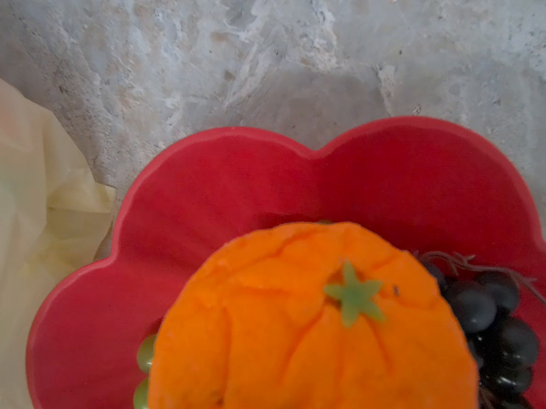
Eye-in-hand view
far object the point at (x=33, y=397) vs the point at (x=125, y=174): the point at (x=125, y=174)
the point at (x=125, y=174) to the point at (x=104, y=118) straight line: 0.029 metres
spatial distance the point at (x=33, y=397) to the point at (x=181, y=88): 0.148 metres
distance between the point at (x=310, y=270) and the point at (x=485, y=77): 0.142 metres
which farther the point at (x=496, y=288) vs the point at (x=104, y=118): the point at (x=104, y=118)
depth at the point at (x=485, y=77): 0.149 metres
